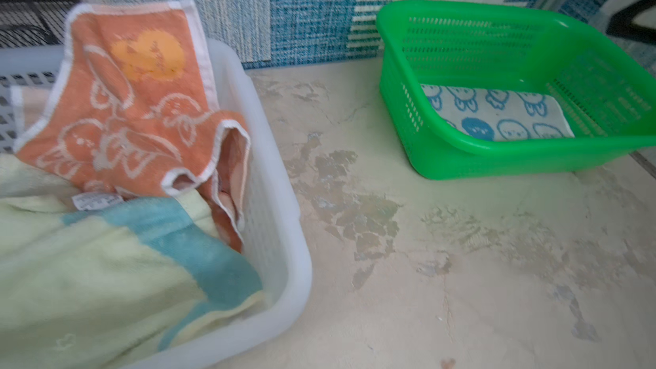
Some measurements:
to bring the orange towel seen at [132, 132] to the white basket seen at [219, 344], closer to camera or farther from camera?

Closer

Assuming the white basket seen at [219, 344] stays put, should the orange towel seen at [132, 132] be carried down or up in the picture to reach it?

Down

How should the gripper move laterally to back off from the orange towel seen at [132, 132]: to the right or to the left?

Right

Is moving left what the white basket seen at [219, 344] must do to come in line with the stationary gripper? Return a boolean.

False

